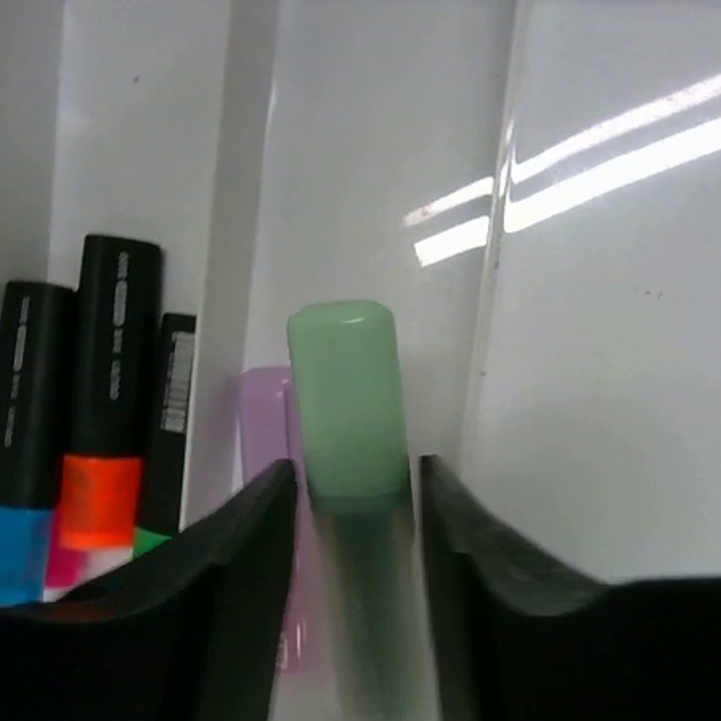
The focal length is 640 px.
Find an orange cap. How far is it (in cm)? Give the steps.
Position in the image: (100, 485)
Opposite edges: (97, 547), (101, 457)
Span in pixels = sqrt((101 - 97)^2 + (547 - 457)^2) = 90 px
Actual span: about 3.1 cm
Depth = focal length * actual span / span in pixels = 640 * 3.1 / 90 = 22.0 cm
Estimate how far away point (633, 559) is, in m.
0.19
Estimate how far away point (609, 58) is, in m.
0.18
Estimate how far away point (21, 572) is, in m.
0.21
